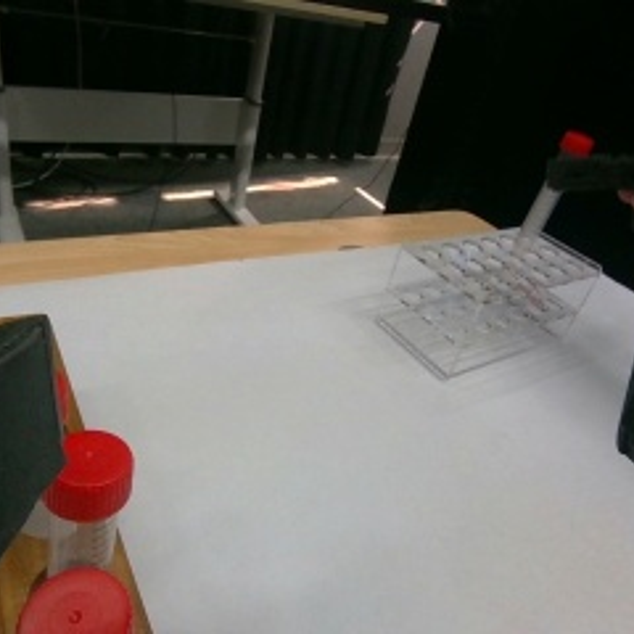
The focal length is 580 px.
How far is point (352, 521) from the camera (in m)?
0.298
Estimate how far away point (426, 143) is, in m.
1.583
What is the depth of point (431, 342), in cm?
45.3
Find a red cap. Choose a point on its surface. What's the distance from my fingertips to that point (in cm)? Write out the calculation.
Where the fingertips would meet: pixel (334, 356), depth ≈ 11.4 cm
Red cap: pixel (77, 603), depth ≈ 15.5 cm
Forward = object depth - fingertip depth = 15.5 - 11.4 = 4.1 cm
Right of the fingertips ≈ -6.6 cm
Down from the fingertips ≈ 7.0 cm
Straight-line distance = sqrt(forward^2 + right^2 + down^2) = sqrt(4.1^2 + (-6.6)^2 + 7.0^2) = 10.5 cm
